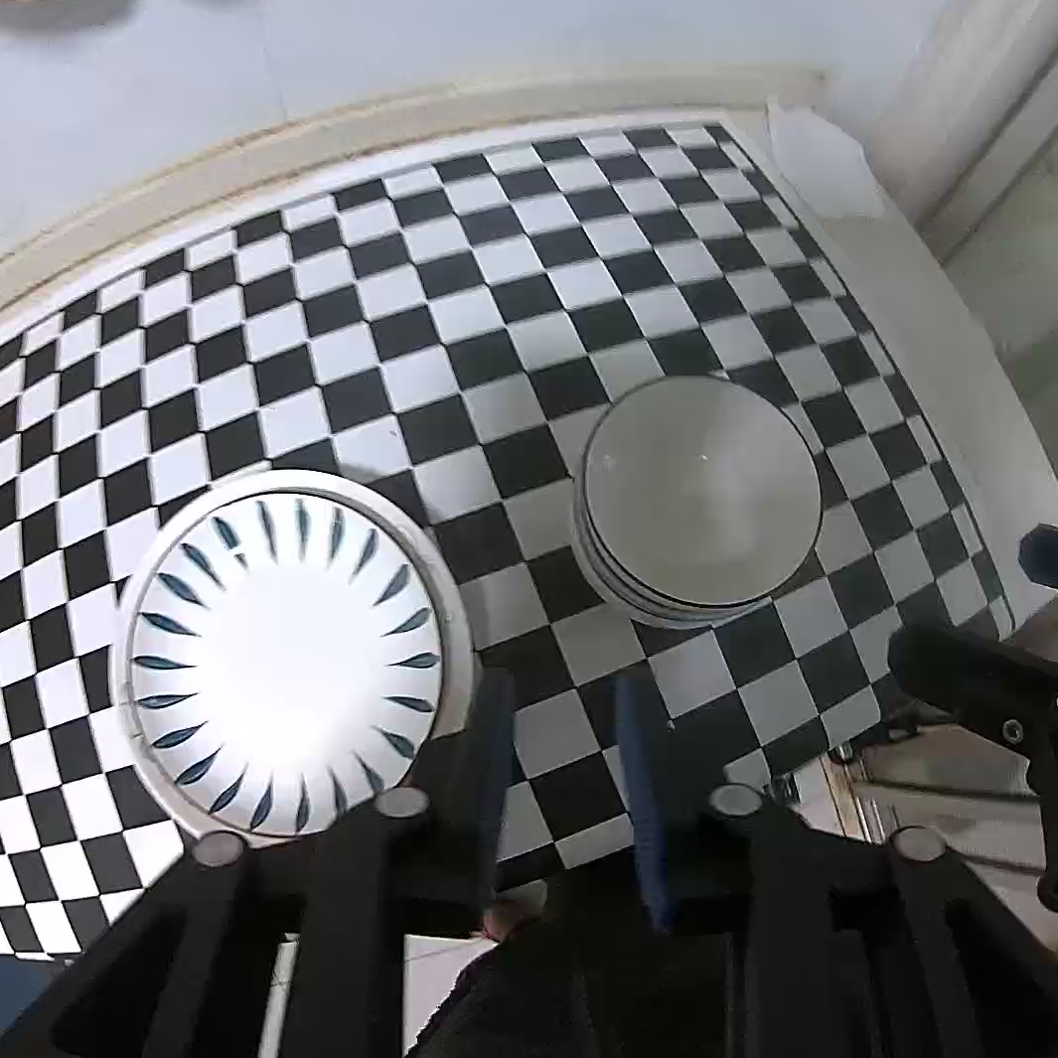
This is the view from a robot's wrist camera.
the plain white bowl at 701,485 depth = 27.4 centimeters
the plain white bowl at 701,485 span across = 11.0 centimeters
